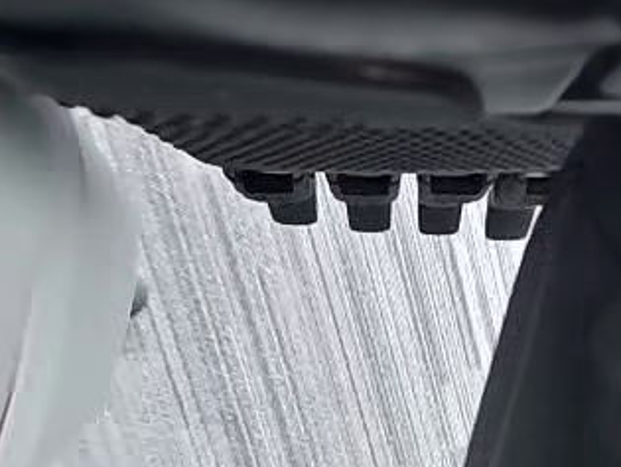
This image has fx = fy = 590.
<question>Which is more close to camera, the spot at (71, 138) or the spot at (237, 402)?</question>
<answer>the spot at (71, 138)</answer>
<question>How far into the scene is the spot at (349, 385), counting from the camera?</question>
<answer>0.696 meters</answer>
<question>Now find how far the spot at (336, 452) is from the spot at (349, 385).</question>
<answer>0.080 meters</answer>
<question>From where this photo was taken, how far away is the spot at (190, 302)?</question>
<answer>0.632 meters</answer>
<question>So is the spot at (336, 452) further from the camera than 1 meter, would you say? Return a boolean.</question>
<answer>false</answer>
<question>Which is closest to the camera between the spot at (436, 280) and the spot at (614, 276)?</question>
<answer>the spot at (614, 276)</answer>
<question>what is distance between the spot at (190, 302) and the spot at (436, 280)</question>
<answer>0.310 meters</answer>
